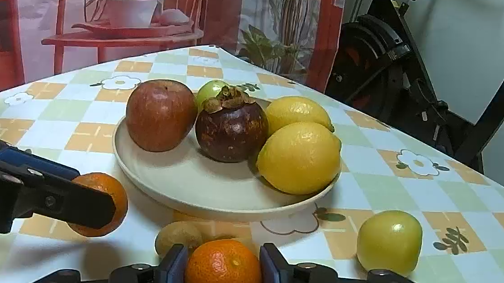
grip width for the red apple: 5.9 centimetres
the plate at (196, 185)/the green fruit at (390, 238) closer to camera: The green fruit
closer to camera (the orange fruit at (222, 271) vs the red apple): The orange fruit
